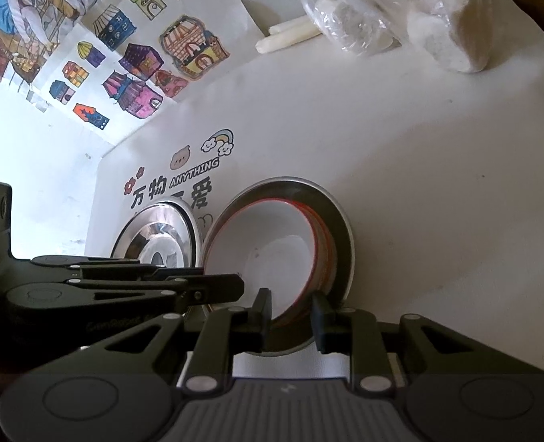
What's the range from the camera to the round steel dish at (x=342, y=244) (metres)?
The depth is 0.159 m.
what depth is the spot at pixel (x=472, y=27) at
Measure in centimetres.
About 16.2 cm from the camera.
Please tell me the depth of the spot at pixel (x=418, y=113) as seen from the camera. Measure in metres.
It's roughly 0.230 m from the lens.
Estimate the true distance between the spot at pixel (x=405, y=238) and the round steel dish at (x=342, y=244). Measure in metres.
Estimated: 0.074 m.
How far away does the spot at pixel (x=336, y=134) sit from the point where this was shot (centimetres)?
I'd say 27.0 cm.
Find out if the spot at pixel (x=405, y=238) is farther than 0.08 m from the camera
Yep.
